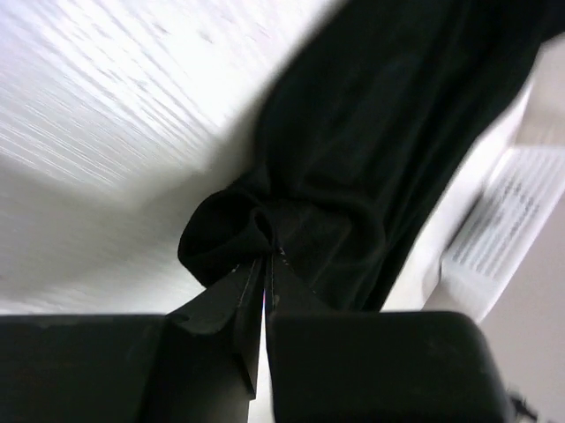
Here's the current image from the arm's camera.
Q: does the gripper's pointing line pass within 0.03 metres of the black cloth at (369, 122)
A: No.
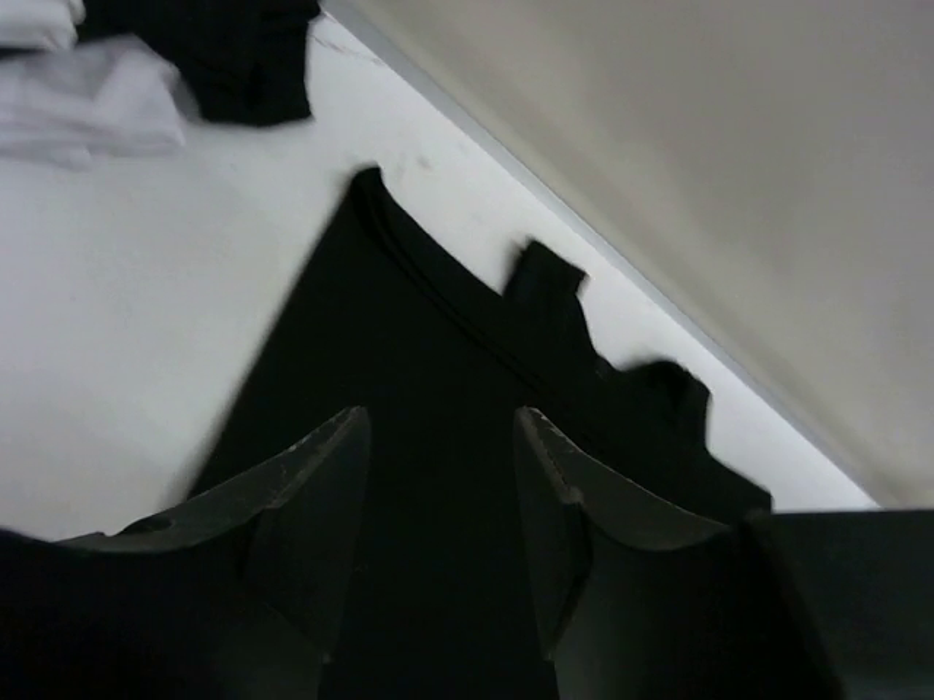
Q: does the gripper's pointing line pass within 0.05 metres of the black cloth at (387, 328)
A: No.
